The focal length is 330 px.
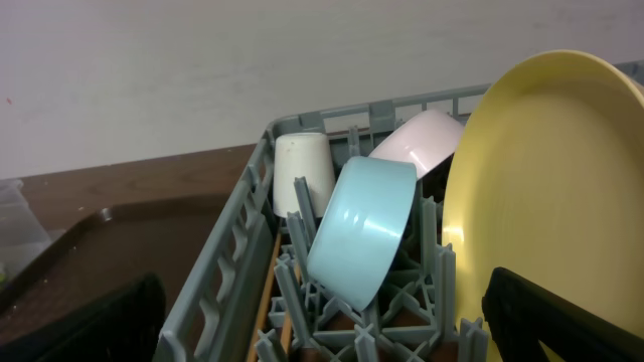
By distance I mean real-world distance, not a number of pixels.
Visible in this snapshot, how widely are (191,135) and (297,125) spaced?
30.5 cm

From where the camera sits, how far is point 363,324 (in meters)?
0.237

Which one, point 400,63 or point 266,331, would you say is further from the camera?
point 400,63

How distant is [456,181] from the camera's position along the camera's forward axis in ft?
0.852

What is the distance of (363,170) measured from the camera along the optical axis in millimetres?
226

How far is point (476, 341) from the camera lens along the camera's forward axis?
178 mm

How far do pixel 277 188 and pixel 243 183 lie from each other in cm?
5.0

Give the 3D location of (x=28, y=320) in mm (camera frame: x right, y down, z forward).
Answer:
(-305, 148, 341)

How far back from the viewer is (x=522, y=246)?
0.673 feet

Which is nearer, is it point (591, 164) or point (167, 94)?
point (591, 164)

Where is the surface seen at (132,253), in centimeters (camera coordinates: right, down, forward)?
(-23.4, 9.4, 40.7)

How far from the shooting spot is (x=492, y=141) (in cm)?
23.6

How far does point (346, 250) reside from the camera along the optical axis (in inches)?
8.18

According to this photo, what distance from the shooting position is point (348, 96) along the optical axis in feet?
1.906

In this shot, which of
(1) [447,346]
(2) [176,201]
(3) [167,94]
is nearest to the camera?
(1) [447,346]

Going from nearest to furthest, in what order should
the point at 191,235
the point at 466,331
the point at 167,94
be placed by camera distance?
the point at 466,331, the point at 191,235, the point at 167,94

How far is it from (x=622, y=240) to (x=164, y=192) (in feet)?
1.818

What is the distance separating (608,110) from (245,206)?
26.7 centimetres

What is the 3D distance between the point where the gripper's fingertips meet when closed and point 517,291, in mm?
52

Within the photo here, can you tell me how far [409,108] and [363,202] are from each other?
0.273 meters

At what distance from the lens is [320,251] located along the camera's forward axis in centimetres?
21.7

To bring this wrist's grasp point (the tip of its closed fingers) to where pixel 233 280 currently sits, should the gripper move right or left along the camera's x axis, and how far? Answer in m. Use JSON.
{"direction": "left", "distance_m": 0.066}

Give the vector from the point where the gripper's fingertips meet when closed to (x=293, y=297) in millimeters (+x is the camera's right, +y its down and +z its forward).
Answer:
(-18, 47, 131)

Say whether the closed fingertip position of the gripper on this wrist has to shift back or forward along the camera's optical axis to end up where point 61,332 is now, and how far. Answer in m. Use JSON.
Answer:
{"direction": "back", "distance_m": 0.034}

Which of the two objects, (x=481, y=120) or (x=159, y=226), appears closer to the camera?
(x=481, y=120)

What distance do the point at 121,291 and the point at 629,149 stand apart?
198 millimetres

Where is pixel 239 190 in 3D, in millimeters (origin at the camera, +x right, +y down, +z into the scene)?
(-72, 10, 297)
